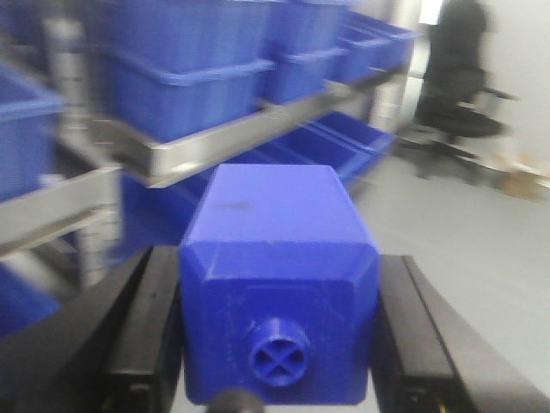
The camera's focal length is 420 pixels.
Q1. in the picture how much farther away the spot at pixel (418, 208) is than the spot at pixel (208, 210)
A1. The gap is 2250 millimeters.

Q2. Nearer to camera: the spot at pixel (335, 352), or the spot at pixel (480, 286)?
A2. The spot at pixel (335, 352) is nearer.

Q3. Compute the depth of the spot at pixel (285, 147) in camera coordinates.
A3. 2346 millimeters.

